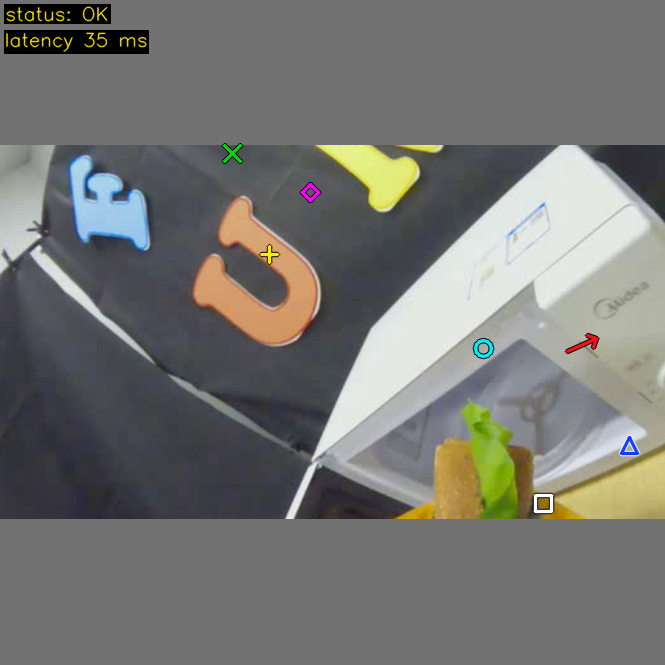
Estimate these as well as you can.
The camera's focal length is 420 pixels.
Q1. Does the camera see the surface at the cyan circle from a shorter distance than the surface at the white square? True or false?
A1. false

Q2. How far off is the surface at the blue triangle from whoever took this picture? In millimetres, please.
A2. The depth is 279 mm.

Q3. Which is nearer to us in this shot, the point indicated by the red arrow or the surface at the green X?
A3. The closer one is the point indicated by the red arrow.

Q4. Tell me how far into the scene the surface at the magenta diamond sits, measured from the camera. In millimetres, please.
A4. Around 686 mm.

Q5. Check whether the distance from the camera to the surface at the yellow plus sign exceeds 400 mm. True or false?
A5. true

